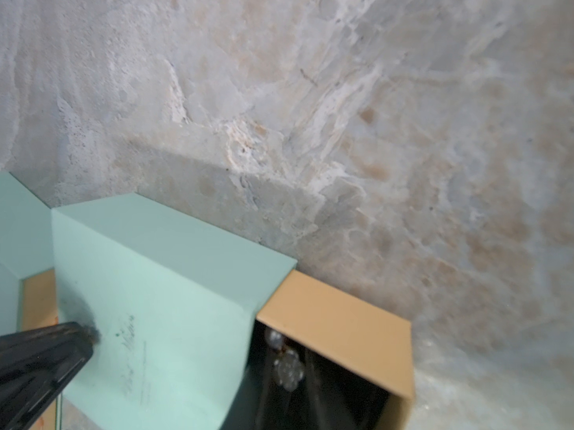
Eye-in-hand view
Euclidean distance, fingertips → the earrings in mm? Roughly is fine. Reply in plain English.
Answer:
Distance from the fingertips to the earrings: 7 millimetres.
Tell me the sideways distance I'd have to cover to line up with the pulled-out drawer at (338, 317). (in mm) Roughly is fine. Reply in plain English.
Answer:
Compared with the fingertips, the pulled-out drawer sits off to the side by 14 millimetres right.
